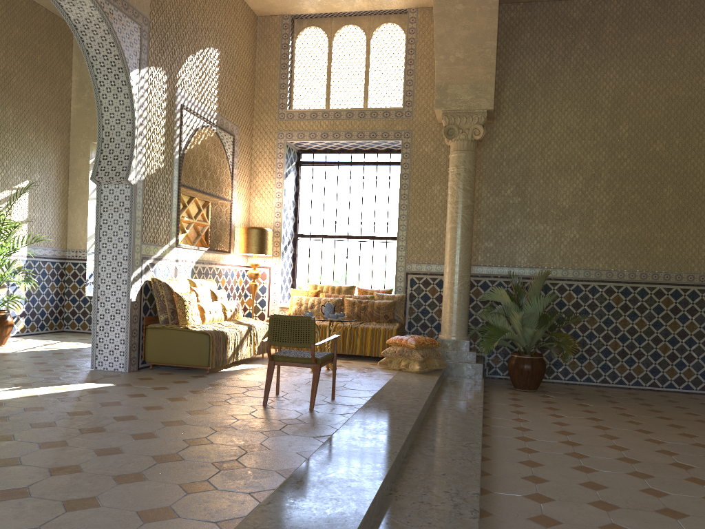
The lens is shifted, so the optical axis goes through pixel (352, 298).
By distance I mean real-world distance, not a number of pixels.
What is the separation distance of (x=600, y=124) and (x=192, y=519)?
12.2 meters

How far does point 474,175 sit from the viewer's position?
511 inches

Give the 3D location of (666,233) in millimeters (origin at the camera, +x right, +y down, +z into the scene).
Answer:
(6640, -1367, 12880)

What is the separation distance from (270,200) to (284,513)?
11210 millimetres

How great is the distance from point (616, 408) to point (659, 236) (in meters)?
4.28

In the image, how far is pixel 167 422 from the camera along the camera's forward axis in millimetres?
6880

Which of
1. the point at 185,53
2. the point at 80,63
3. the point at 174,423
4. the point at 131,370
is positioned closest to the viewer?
the point at 174,423

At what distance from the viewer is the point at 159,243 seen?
1091 cm

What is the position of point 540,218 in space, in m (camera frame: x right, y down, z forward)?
(4.15, -1.77, 13.43)

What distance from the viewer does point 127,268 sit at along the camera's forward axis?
10.0 m

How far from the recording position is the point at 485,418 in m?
9.57

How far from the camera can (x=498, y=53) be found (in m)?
13.6

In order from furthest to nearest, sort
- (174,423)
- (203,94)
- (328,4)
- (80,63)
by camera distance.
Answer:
(80,63) > (328,4) > (203,94) > (174,423)

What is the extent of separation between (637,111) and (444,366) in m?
6.84

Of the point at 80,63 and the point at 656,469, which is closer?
the point at 656,469

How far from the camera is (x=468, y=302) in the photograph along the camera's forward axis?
13.1 m

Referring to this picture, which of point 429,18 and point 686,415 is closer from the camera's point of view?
point 686,415

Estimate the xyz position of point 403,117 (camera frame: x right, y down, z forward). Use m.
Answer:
(1.18, -4.17, 14.03)

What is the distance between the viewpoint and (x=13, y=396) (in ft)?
25.9

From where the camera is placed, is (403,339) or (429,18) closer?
(403,339)

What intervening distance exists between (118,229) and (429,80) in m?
7.80

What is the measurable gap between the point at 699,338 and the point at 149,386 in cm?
1095

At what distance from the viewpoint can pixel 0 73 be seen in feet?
44.6
